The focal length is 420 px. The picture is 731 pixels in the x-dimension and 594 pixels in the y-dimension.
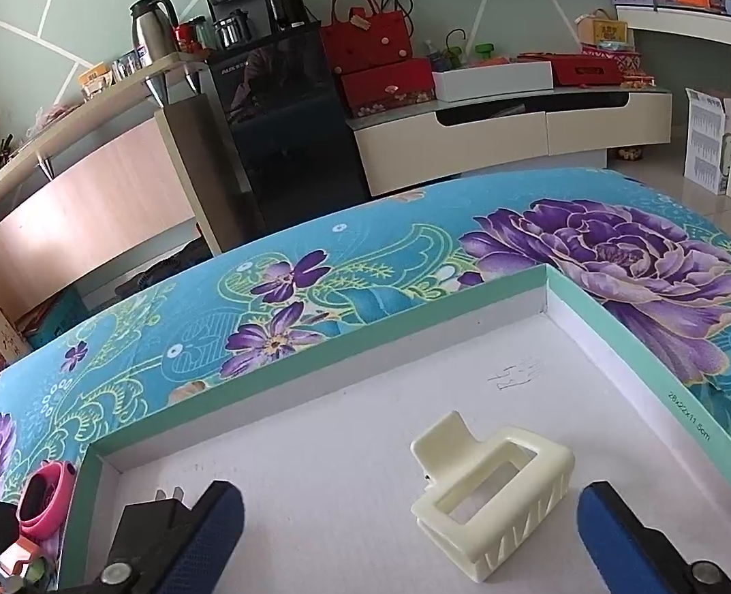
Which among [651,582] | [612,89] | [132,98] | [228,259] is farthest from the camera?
[612,89]

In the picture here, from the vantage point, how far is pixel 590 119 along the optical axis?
1.266m

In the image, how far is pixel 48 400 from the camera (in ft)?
1.010

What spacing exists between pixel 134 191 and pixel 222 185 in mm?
368

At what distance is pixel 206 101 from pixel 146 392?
50.78 inches

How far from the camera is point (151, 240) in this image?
151.6cm

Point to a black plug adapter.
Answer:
(151, 524)

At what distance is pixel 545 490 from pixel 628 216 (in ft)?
0.867

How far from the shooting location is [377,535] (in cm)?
14.5

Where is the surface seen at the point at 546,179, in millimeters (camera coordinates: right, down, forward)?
(171, -120, 369)

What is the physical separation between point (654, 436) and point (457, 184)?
303 millimetres

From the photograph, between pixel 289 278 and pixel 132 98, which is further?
pixel 132 98

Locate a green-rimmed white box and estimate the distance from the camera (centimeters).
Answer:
(614,343), 16.5 centimeters

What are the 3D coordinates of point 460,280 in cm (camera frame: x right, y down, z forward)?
(6.2, -1.2, 26.9)

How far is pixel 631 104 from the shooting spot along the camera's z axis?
1248 millimetres

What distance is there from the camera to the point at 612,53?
130.2 cm

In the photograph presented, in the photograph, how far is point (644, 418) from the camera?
0.146m

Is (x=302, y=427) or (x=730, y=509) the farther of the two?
(x=302, y=427)

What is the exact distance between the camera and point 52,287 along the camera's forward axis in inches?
53.31
